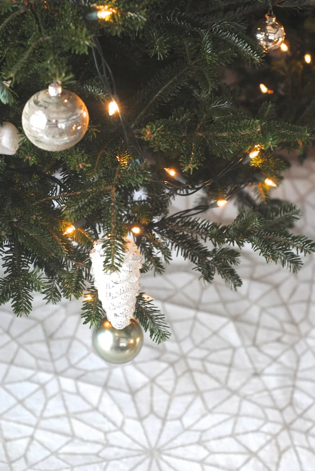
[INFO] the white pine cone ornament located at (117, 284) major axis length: 11.0 cm
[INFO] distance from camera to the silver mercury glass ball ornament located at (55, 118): 65.7 cm
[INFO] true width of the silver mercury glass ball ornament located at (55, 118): 6.8 cm
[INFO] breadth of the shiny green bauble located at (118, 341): 6.9 cm
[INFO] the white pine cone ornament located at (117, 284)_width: 5.4 cm
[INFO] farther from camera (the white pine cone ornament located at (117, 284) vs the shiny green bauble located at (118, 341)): The shiny green bauble
